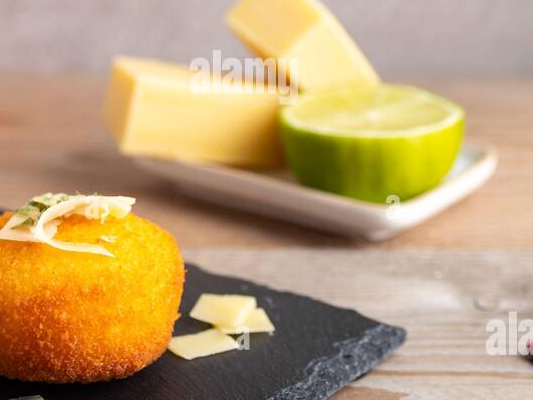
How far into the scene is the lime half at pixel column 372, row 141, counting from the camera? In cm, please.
54 cm
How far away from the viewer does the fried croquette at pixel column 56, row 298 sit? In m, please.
0.44 m
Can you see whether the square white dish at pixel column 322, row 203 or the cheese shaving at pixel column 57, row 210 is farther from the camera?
the square white dish
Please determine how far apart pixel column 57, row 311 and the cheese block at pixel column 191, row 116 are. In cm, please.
15 cm
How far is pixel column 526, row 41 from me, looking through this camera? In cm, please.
73 cm
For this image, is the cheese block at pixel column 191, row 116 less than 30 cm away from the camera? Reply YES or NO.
NO
